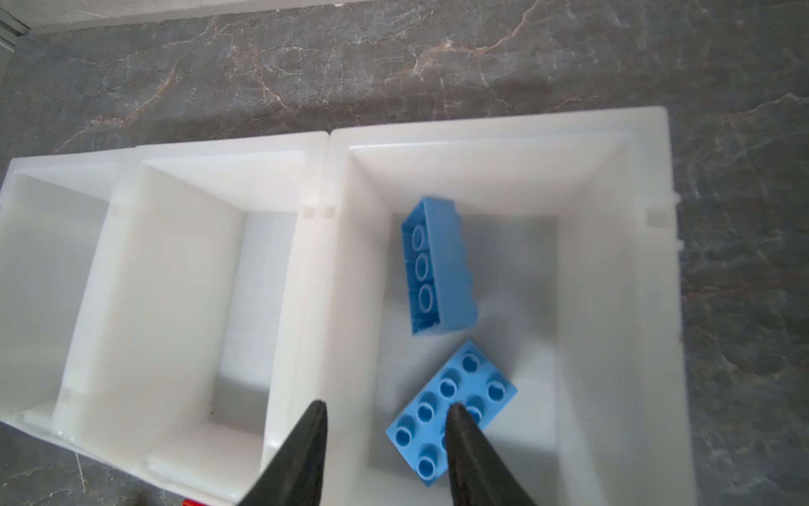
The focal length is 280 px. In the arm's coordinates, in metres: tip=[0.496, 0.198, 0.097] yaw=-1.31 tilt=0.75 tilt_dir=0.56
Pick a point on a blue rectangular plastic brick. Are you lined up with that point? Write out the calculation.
Blue rectangular plastic brick: pixel (470, 382)
Where the gripper would land if lowered straight down: (420, 376)
Gap right in the picture: about 0.028 m
Gap up in the picture: about 0.002 m
Picture right, in the arm's axes = (cos(yaw), sin(yaw)) = (cos(-1.31), sin(-1.31)) = (0.258, -0.966)
Picture up, in the arm's axes = (-sin(yaw), cos(yaw)) = (0.966, 0.258)
Move = gap right * picture right + gap up * picture up = 0.028 * (0.258, -0.966) + 0.002 * (0.966, 0.258) = (0.009, -0.027) m
Goal = tip + move = (0.496, 0.198) + (0.009, -0.027) = (0.505, 0.171) m
Distance to move = sqrt(0.009^2 + (-0.027)^2) = 0.028 m
Lined up (within 0.02 m)? 0.028 >= 0.02, so no
